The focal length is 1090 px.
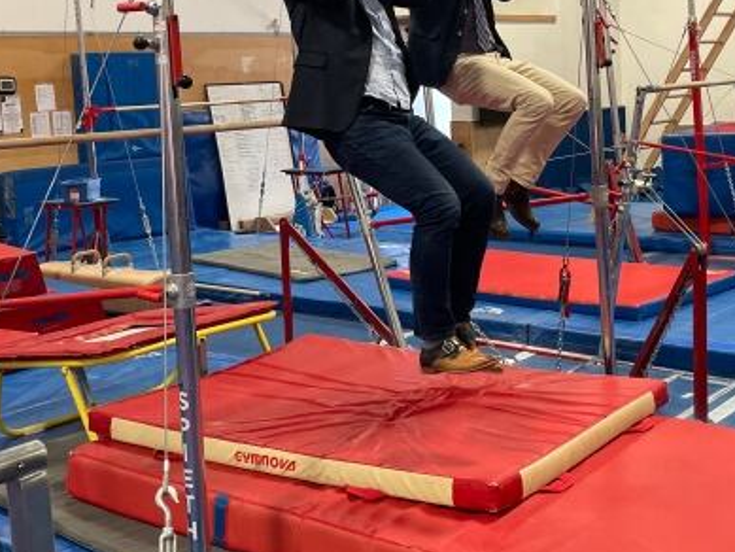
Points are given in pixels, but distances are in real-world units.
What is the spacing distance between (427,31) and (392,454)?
1.61 meters

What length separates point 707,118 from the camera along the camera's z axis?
1246cm

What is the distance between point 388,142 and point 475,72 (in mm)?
816

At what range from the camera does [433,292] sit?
3718 millimetres

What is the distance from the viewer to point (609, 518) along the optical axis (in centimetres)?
280

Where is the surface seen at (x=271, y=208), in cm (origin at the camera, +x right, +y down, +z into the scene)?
(-91, -64, 1046)

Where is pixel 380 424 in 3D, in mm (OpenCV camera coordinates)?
(45, 465, 3483)

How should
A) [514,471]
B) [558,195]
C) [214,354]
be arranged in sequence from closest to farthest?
[514,471] → [558,195] → [214,354]

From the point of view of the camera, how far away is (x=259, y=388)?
4.09 metres

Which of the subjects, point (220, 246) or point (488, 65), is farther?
point (220, 246)

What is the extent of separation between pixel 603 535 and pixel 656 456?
566 millimetres

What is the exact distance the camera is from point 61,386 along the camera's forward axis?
17.6 ft

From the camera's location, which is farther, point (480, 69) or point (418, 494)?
point (480, 69)

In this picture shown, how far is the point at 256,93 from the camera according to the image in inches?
415

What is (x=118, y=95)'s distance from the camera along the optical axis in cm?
947

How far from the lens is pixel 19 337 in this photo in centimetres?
505

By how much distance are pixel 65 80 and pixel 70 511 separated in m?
6.22

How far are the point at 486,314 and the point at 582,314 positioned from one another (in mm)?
577

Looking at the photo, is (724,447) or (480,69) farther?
(480,69)

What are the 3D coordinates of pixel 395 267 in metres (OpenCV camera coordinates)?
(0.21, -0.06, 7.71)

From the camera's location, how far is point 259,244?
29.3ft

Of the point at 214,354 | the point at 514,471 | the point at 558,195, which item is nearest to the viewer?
the point at 514,471

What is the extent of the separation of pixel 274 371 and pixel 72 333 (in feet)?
3.43
